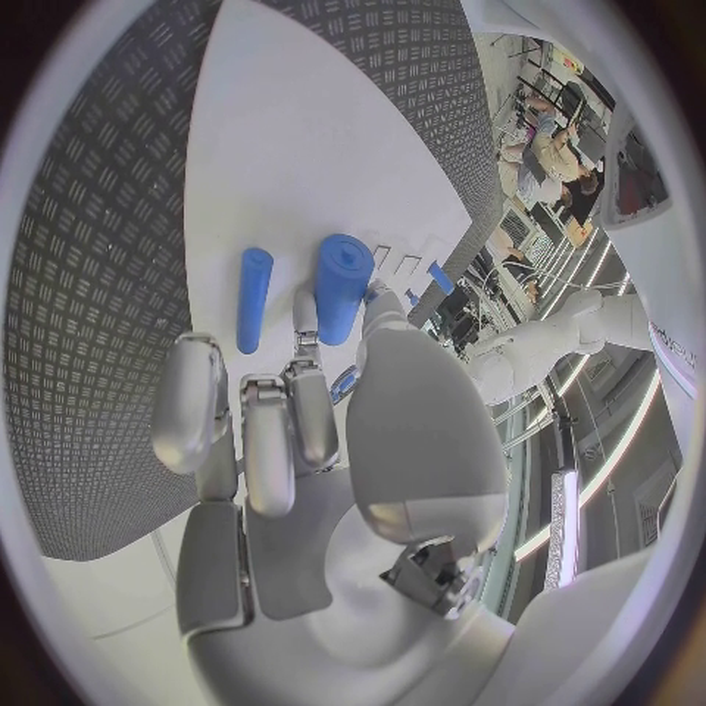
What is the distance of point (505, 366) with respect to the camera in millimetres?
304

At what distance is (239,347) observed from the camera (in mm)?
104

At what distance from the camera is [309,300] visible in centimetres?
12.2

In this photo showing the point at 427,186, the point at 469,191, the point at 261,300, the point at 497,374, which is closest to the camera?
the point at 261,300

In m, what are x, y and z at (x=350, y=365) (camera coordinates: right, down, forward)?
(0.008, 0.018, 0.352)

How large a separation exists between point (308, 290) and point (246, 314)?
0.052 m

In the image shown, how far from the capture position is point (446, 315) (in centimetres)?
172.0

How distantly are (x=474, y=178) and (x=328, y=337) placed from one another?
239 millimetres

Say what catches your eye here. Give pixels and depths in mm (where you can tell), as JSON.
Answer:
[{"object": "thinner blue peg", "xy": [253, 299], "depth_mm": 84}, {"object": "thick blue cylinder", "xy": [340, 287]}]

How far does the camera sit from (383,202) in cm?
11.8

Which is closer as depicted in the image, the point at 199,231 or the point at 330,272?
the point at 199,231

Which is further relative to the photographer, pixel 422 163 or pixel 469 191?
pixel 469 191

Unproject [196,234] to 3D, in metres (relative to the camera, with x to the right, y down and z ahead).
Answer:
(-0.060, -0.038, 0.060)

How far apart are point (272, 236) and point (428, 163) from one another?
0.124 meters

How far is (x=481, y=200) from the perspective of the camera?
247 mm

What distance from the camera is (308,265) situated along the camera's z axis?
11.6cm

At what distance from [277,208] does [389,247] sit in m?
0.089

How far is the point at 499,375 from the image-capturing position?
307 millimetres
